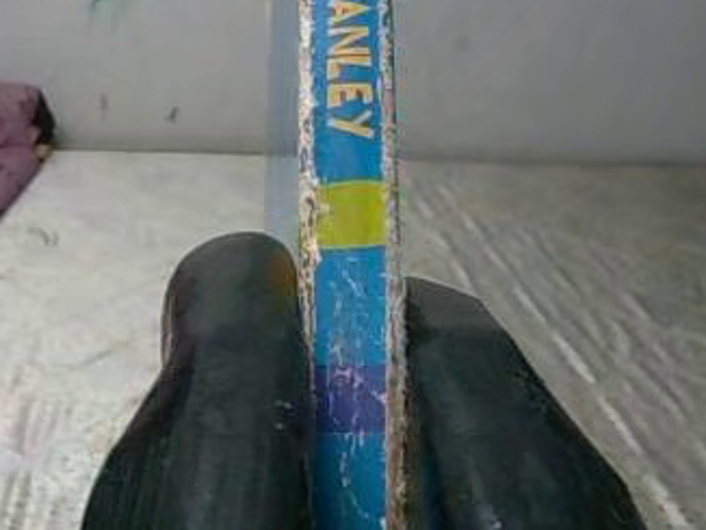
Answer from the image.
Q: Which one's nearer, the surface at [442, 223] or the surface at [345, 167]?
A: surface at [345, 167]
Q: The surface at [263, 412] — depth? In centimeters, please. Number only.
A: 6.7
Q: In this picture, how far from the camera is the surface at [53, 137]? In centimeters, please. Number only.
A: 150.3
Q: Tell me the distance from the camera to the surface at [70, 284]. In centimeters, please. Number only.
A: 105.2
Q: what is distance of the surface at [308, 329] to the camera
In centimeters, please. Number only.
A: 7.8
Q: How far is the surface at [345, 167] located from the surface at [442, 223]? In centimeters, please. Number only.
A: 125.0
